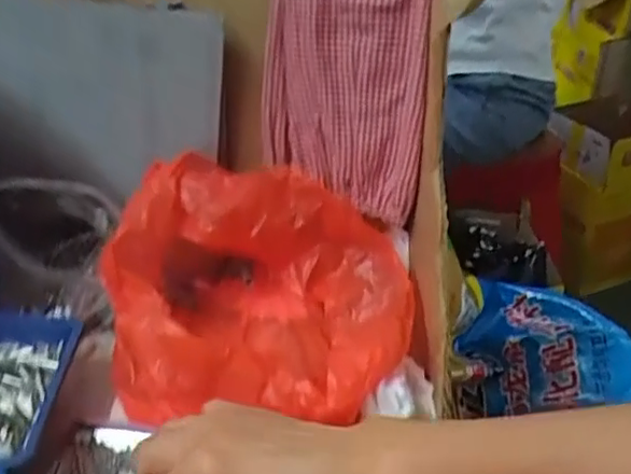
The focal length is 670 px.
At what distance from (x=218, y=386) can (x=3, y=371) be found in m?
0.15

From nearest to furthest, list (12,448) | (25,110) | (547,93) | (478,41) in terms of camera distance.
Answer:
(12,448) → (25,110) → (478,41) → (547,93)

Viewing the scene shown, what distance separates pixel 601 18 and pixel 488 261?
3.630 ft

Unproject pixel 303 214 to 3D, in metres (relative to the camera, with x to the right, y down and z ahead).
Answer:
(-0.009, -0.016, 0.495)

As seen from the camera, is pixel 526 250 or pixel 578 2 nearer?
pixel 526 250

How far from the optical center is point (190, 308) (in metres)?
0.53

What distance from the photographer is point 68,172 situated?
21.20 inches

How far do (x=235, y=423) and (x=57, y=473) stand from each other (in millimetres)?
161

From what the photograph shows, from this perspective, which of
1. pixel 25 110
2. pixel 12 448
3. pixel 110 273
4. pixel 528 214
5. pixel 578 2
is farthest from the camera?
pixel 578 2

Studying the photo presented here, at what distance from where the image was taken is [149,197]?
18.00 inches

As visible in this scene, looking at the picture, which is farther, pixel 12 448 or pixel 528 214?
pixel 528 214

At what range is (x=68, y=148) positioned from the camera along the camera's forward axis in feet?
1.76

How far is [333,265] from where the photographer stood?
0.53m

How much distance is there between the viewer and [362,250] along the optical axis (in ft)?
1.66

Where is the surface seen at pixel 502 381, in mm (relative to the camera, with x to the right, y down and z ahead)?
(241, 187, 867)

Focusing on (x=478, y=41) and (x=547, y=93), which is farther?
(x=547, y=93)

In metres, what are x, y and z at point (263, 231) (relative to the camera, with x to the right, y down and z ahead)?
(-0.037, -0.004, 0.478)

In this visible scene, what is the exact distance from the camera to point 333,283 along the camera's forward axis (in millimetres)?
510

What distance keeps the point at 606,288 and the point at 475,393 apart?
946 mm

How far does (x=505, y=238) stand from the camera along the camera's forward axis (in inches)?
47.57

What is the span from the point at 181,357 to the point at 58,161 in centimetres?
22.7

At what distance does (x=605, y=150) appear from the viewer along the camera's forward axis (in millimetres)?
1423

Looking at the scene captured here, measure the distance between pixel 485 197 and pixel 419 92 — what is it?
0.84 metres
